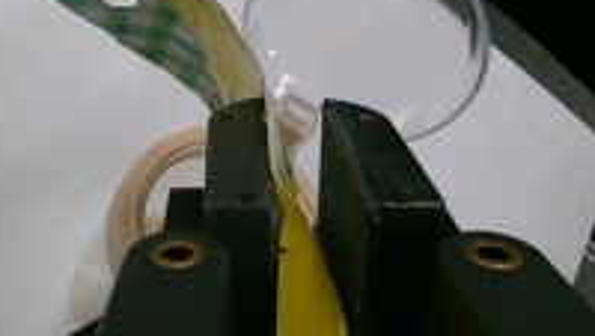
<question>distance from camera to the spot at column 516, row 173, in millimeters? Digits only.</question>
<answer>433</answer>
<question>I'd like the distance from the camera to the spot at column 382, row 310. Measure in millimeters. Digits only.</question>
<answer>85</answer>
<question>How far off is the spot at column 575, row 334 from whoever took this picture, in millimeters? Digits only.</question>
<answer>66</answer>
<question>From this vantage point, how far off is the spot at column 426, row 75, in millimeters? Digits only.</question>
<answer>214</answer>
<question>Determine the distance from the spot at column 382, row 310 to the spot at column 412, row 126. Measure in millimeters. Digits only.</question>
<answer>147</answer>
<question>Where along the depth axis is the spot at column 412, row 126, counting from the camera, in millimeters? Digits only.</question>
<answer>226</answer>
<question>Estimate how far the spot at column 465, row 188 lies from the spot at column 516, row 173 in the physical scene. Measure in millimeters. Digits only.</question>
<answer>46</answer>
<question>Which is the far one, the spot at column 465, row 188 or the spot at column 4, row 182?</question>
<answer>spot at column 465, row 188</answer>
